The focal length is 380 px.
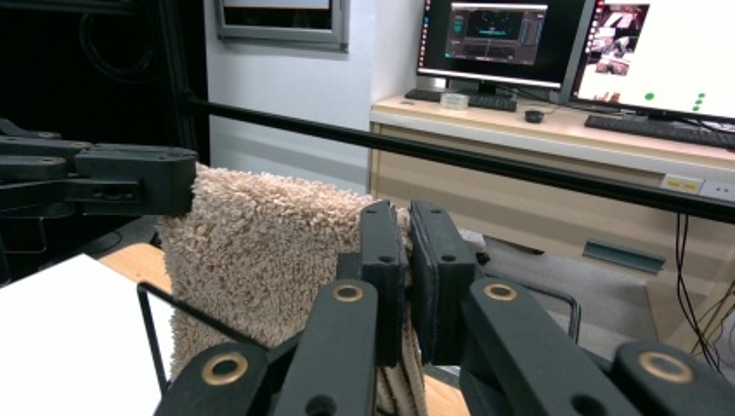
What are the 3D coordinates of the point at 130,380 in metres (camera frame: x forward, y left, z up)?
(0.432, 0.273, -0.200)

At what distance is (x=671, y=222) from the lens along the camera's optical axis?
1085mm

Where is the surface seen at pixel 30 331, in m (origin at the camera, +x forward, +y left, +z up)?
(0.491, 0.441, -0.163)

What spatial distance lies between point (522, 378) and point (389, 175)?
1481 mm

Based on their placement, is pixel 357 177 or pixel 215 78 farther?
pixel 215 78

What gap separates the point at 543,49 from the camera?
141.3 centimetres

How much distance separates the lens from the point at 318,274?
0.476 ft

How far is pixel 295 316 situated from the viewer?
0.160 m

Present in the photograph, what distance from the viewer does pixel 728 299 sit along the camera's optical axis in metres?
1.070

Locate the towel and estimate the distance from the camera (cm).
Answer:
(260, 252), 15.5 cm

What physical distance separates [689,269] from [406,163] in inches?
37.01

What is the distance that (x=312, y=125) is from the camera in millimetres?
1185

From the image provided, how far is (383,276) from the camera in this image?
7.7cm

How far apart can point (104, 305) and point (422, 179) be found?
1115 millimetres

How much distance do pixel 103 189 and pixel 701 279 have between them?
57.38 inches

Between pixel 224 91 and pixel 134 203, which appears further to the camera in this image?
pixel 224 91

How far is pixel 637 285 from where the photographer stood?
169.3 centimetres

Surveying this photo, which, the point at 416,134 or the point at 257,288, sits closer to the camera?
the point at 257,288
